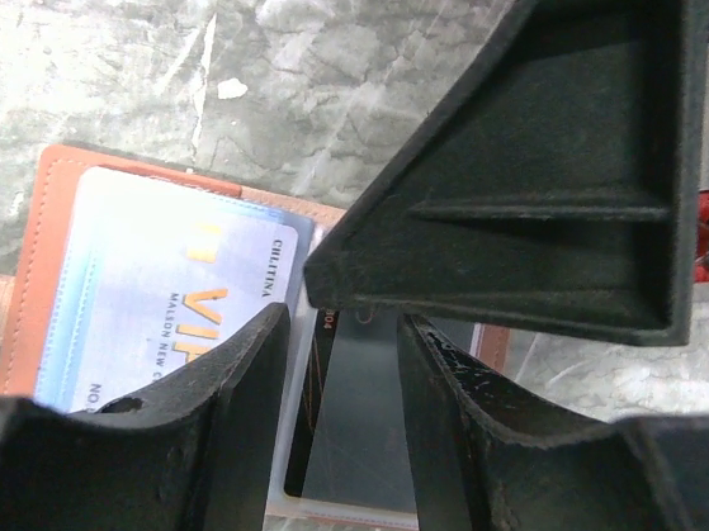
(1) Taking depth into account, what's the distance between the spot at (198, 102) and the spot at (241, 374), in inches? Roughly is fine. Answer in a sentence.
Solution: The spot at (198, 102) and the spot at (241, 374) sit about 4 inches from each other.
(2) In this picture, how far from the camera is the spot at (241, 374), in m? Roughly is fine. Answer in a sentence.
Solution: The estimated depth of the spot at (241, 374) from the camera is 0.09 meters.
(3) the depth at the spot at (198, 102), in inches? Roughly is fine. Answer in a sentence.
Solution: The z-distance from the camera to the spot at (198, 102) is 6 inches.
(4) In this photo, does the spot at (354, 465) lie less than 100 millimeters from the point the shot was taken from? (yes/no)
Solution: No.
